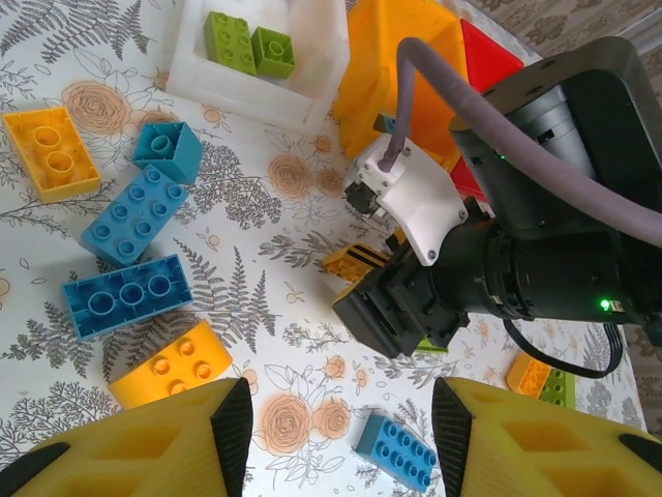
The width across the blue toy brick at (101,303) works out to 3 centimetres.
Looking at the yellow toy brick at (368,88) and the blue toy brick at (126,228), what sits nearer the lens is the blue toy brick.
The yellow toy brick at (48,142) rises 2 centimetres from the tabletop.
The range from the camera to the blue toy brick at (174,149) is 27 centimetres.
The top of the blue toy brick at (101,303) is 3 centimetres above the tabletop.
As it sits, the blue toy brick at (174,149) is 3 centimetres tall.
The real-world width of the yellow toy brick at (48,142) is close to 3 centimetres.
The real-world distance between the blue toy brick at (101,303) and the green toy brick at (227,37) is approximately 22 centimetres.
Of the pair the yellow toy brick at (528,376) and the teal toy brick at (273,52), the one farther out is the yellow toy brick.
